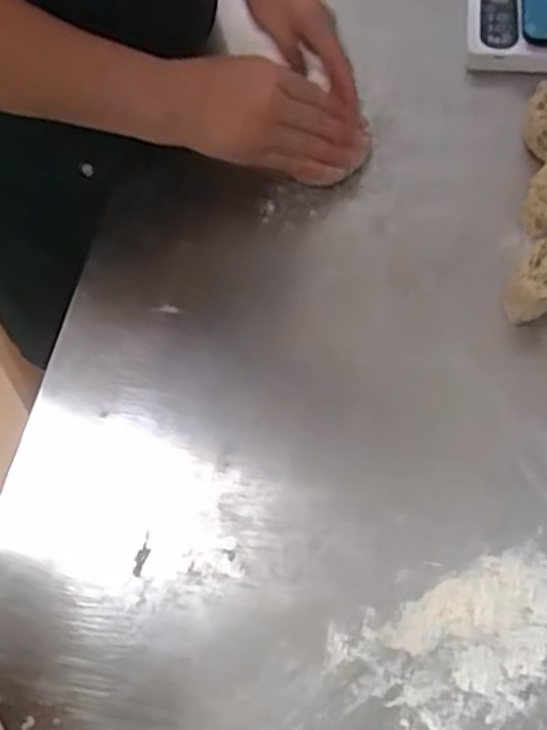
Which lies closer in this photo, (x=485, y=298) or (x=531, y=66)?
(x=485, y=298)

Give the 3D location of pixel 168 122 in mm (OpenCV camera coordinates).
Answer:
(-76, -178, 575)

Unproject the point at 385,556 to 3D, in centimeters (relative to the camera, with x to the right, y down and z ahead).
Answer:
(7.2, 12.2, 47.8)

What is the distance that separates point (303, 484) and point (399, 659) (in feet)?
0.422

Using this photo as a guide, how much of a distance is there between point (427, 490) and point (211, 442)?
0.153 metres

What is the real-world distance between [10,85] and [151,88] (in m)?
0.096

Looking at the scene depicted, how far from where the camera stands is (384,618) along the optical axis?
1.497ft

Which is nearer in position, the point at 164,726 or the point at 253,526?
the point at 164,726

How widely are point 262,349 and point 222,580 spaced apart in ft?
0.597

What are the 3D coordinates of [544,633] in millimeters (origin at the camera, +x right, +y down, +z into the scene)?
(164, 162, 443)

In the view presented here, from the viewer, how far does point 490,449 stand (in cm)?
51.0

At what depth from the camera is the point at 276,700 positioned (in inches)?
17.34

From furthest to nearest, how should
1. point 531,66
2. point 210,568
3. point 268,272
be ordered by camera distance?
point 531,66
point 268,272
point 210,568

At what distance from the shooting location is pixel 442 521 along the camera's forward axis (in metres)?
0.486

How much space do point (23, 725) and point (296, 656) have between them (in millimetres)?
165

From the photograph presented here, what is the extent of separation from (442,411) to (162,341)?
0.713ft

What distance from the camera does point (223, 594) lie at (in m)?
0.478

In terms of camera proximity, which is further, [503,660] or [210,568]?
[210,568]

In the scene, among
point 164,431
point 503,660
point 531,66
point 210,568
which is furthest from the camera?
point 531,66

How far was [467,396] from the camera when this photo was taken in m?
0.534

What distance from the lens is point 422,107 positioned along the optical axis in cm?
69.9

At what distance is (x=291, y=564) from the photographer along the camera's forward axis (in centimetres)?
48.3

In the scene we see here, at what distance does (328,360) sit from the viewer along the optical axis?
1.870 feet
